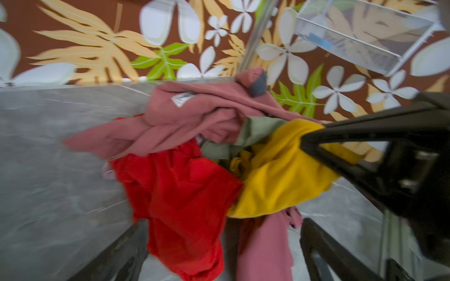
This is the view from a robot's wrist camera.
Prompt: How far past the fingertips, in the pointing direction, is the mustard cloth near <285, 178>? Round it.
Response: 2 inches

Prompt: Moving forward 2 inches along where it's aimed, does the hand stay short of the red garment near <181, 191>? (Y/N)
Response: Y

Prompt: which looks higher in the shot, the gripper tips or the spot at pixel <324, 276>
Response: the gripper tips

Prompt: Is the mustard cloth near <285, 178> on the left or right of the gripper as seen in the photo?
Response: right

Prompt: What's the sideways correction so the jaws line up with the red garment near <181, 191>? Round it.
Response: 2 inches left

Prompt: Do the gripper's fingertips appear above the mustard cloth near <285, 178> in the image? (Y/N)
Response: N

